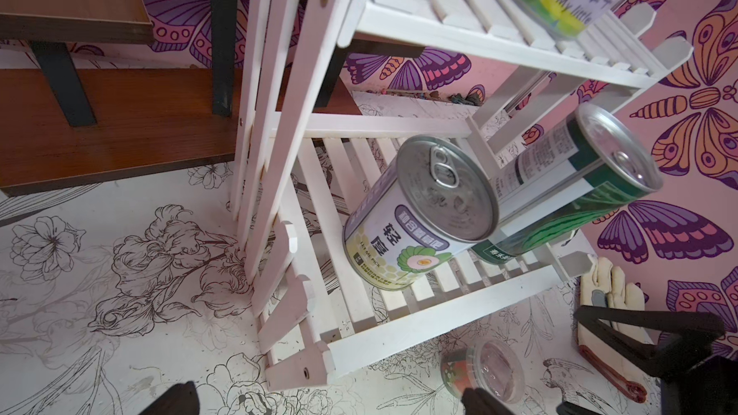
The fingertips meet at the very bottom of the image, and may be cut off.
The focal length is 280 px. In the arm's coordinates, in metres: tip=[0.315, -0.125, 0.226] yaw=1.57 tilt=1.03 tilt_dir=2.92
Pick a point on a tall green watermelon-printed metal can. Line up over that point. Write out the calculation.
Tall green watermelon-printed metal can: at (587, 169)
Spot straight below the gripper: (255, 410)
Offset right in the image: about 0.173 m
Offset up in the image: about 0.128 m
Image right, in the arm's axes = (cos(yaw), sin(yaw)) = (cos(1.57), sin(1.57)) = (0.001, 1.000)
Image up, in the arm's axes = (-sin(yaw), cos(yaw)) = (-1.000, 0.001)
Move = offset right * image right + offset up * image up = 0.173 * (0.001, 1.000) + 0.128 * (-1.000, 0.001) = (-0.128, 0.173) m
Target = tip + move = (0.315, -0.125) + (-0.128, 0.173) = (0.187, 0.048) m
Distance to move = sqrt((-0.128)^2 + 0.173^2) = 0.215 m
Lined up before the move (within 0.02 m)? 0.215 >= 0.02, so no
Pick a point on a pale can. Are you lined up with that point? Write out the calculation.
Pale can: at (428, 209)
Spot straight below the gripper: (255, 410)
Offset right in the image: about 0.060 m
Offset up in the image: about 0.090 m
Image right, in the arm's axes = (cos(yaw), sin(yaw)) = (cos(1.57), sin(1.57)) = (0.001, 1.000)
Image up, in the arm's axes = (-sin(yaw), cos(yaw)) = (-1.000, 0.001)
Move = offset right * image right + offset up * image up = 0.060 * (0.001, 1.000) + 0.090 * (-1.000, 0.001) = (-0.090, 0.060) m
Target = tip + move = (0.315, -0.125) + (-0.090, 0.060) = (0.225, -0.065) m
Distance to move = sqrt((-0.090)^2 + 0.060^2) = 0.108 m
Lined up (within 0.02 m)? 0.108 >= 0.02, so no
